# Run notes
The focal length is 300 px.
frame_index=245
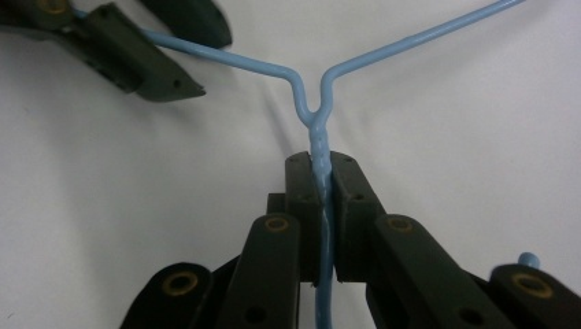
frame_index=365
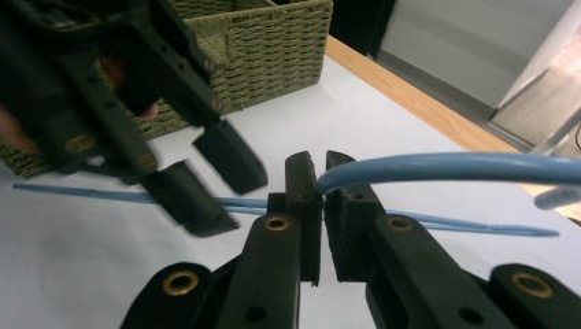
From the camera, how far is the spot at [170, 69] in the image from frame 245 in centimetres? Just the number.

10.1

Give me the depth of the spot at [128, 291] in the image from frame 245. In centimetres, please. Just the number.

11.3

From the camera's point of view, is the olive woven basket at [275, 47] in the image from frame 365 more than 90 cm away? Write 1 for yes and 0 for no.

0

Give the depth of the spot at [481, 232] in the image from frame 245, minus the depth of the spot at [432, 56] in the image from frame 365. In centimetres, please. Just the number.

-133.2

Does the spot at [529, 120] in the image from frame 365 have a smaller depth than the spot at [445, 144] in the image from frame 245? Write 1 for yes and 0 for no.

0

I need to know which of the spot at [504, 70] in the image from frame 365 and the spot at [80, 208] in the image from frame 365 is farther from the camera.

spot at [504, 70] in the image from frame 365

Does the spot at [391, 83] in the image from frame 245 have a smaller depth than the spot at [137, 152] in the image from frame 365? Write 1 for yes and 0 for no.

0

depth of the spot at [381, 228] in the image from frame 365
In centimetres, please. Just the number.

7.0

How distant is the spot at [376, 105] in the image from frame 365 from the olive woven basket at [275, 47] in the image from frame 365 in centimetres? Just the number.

16.9

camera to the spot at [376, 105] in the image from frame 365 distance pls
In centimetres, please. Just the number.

43.1

